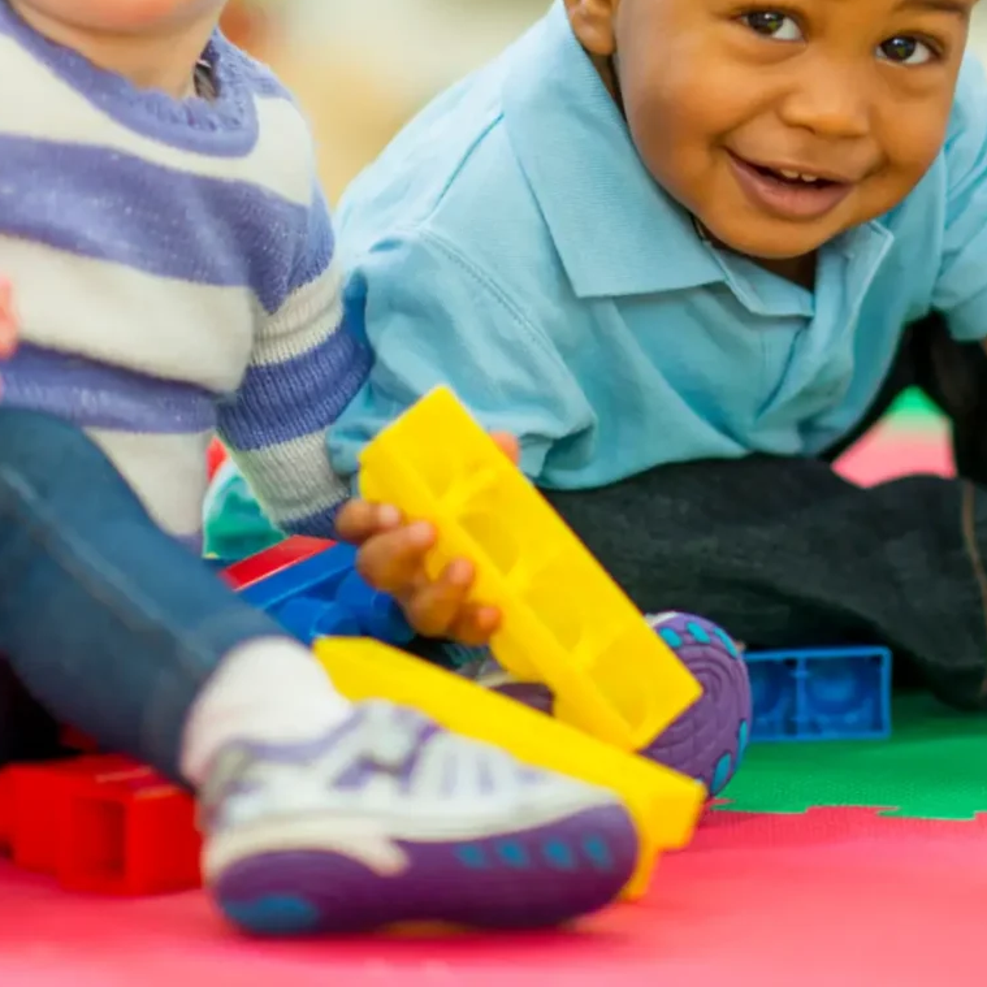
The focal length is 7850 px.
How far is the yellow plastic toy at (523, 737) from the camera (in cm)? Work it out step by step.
Endpoints: (316, 639), (648, 881)
Actual size ≈ 12.4 cm
Size in the image = √((648 - 316)² + (881 - 639)²) = 411 px
Depth = focal length × actual size / size in the image = 7850 × 12.4 / 411 = 236.8 cm
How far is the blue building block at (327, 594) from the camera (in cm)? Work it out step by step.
Endpoints: (243, 596), (392, 597)
Actual size ≈ 4.8 cm
Size in the image = √((392 - 243)² + (597 - 596)²) = 149 px
Depth = focal length × actual size / size in the image = 7850 × 4.8 / 149 = 252.9 cm
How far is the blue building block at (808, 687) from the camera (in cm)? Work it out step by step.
Endpoints: (751, 695), (890, 691)
Actual size ≈ 4.8 cm
Size in the image = √((890 - 751)² + (695 - 691)²) = 139 px
Depth = focal length × actual size / size in the image = 7850 × 4.8 / 139 = 271.1 cm
